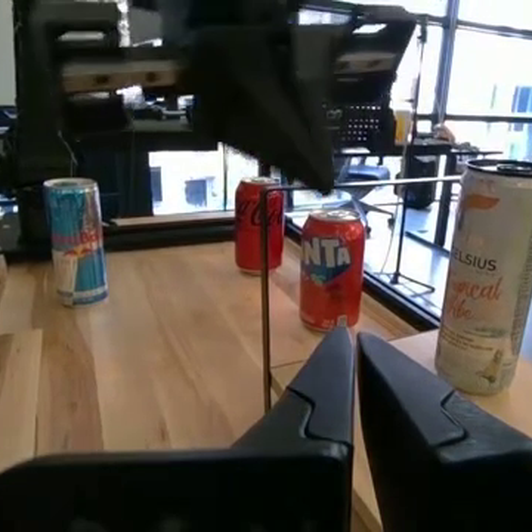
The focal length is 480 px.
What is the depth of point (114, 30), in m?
0.20
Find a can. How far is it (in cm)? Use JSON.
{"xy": [506, 201], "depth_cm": 28.6}
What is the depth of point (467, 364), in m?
0.33
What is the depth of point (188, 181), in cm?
348.5
